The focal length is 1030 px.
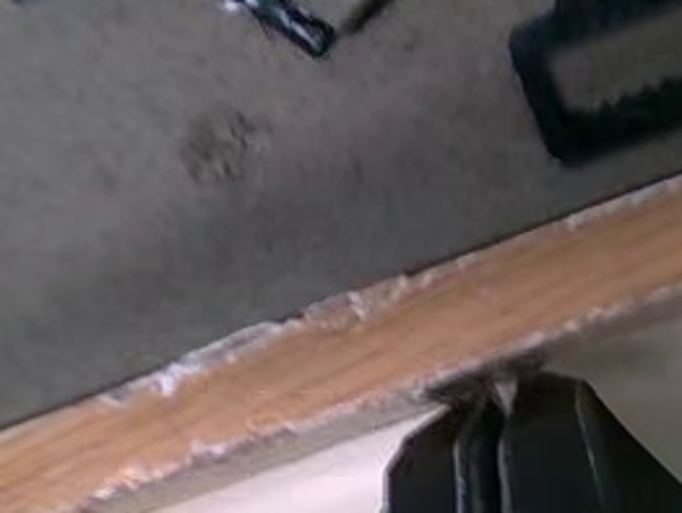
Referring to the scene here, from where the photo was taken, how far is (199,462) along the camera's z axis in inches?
3.62

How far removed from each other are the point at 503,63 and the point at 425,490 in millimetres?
41

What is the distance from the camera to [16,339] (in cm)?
10.0

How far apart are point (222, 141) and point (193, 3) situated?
0.015 m

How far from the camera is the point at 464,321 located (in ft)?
0.292

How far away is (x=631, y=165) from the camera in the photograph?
0.298ft

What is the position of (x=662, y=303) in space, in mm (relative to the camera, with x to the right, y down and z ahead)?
(28, 4, 87)

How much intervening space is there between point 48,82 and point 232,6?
0.068ft

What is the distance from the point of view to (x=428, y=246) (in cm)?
9.5

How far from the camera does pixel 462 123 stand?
97 mm

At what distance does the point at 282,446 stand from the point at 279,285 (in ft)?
0.049

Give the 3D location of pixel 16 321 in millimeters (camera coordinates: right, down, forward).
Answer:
(-31, 6, 101)

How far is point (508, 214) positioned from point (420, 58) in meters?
0.019

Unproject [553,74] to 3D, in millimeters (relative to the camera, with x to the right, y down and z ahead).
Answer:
(20, -17, 97)

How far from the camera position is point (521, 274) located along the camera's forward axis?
8.9 centimetres

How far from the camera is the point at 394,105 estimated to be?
10.0cm

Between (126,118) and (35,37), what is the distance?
1.4 centimetres

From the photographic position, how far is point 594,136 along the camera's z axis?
9.3 centimetres
